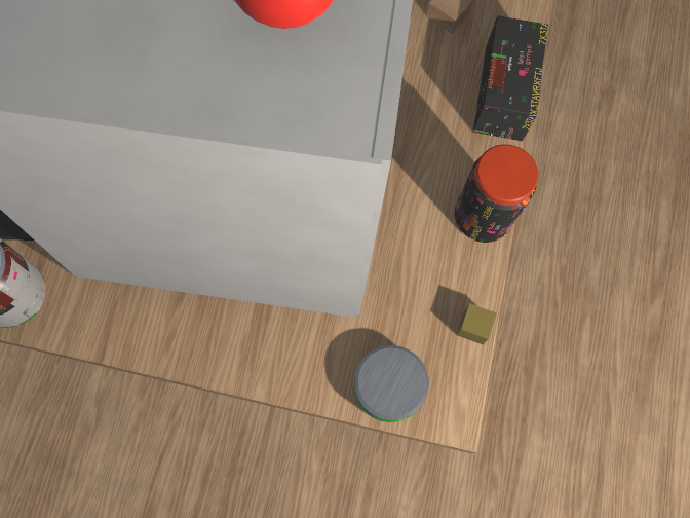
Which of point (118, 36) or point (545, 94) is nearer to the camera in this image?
point (118, 36)

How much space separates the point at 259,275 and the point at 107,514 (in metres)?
0.990

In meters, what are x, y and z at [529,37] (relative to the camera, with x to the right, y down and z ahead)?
(0.231, -0.277, 0.968)

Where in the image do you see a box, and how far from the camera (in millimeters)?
(510, 78), 949 millimeters

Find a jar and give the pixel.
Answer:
(496,192)

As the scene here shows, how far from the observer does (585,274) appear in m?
1.749

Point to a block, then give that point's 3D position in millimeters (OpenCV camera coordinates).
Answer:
(476, 324), at (153, 76, 896)

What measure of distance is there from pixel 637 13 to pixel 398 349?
4.810 ft

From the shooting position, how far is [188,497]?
5.189 ft

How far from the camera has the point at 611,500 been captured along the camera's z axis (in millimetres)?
1605

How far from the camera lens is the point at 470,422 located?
895 millimetres

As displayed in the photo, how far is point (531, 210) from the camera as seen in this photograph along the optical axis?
1.793 metres

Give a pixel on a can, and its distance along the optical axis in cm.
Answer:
(391, 383), 87.1 cm

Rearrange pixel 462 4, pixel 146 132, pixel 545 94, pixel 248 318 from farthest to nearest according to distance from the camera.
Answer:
pixel 545 94, pixel 462 4, pixel 248 318, pixel 146 132

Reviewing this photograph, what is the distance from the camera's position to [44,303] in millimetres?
922

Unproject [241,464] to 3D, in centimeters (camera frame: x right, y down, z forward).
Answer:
(-21.5, 42.7, 160.5)

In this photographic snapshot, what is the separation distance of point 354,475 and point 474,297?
2.591 ft

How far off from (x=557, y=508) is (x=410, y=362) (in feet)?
2.945

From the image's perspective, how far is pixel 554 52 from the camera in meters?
1.920

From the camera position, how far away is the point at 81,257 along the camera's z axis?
2.767 feet

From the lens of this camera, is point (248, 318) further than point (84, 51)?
Yes
